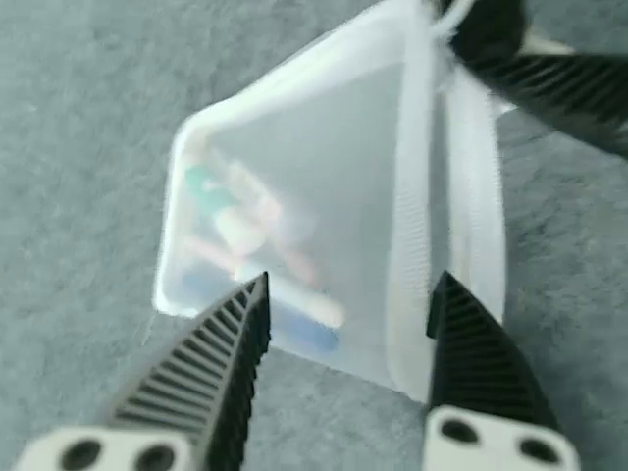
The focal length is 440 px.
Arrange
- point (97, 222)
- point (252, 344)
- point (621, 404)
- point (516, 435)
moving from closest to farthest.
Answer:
point (516, 435) < point (252, 344) < point (621, 404) < point (97, 222)

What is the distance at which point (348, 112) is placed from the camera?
263mm

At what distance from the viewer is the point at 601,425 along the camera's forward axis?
0.224 m

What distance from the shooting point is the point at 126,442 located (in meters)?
0.074

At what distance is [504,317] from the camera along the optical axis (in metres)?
0.239

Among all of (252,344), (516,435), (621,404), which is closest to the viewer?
(516,435)

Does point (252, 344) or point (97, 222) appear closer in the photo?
point (252, 344)

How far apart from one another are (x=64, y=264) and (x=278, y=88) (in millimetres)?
223

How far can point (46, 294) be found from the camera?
1.166 feet

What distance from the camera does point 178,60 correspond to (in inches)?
12.72

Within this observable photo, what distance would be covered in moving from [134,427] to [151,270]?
26.0 cm

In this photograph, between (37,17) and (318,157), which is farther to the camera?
(37,17)

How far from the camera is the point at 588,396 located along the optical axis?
0.226 metres

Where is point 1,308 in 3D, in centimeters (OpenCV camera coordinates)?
(-25.9, 5.6, 36.9)

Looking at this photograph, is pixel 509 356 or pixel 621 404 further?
pixel 621 404

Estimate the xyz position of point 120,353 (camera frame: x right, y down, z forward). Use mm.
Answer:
(-143, 83, 329)

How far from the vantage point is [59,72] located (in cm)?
36.8

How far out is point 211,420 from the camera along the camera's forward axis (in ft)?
0.280

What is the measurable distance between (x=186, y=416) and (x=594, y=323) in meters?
0.219

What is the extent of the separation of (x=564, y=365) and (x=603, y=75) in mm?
178

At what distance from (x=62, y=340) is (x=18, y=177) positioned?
5.80 inches

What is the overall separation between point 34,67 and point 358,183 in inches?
12.16

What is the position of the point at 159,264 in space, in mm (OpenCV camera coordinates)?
(-112, 17, 322)
